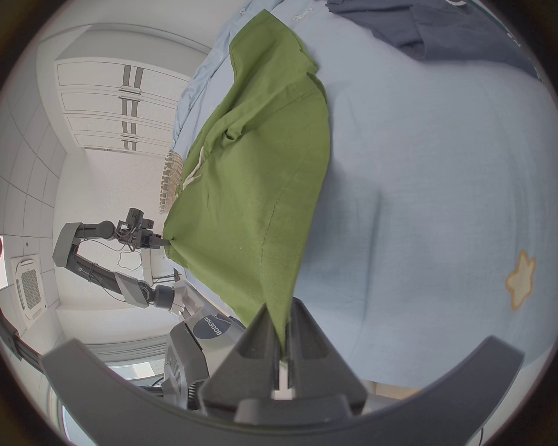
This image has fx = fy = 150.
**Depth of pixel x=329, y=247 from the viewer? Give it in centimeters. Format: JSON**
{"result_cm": 12}

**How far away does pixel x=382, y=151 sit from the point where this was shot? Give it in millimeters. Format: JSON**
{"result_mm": 91}

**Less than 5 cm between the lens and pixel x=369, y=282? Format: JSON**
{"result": false}

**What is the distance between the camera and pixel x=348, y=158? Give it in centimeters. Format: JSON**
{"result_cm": 11}

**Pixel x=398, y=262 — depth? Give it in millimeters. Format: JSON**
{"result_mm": 84}

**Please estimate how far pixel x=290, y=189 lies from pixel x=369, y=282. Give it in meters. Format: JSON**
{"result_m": 0.09}

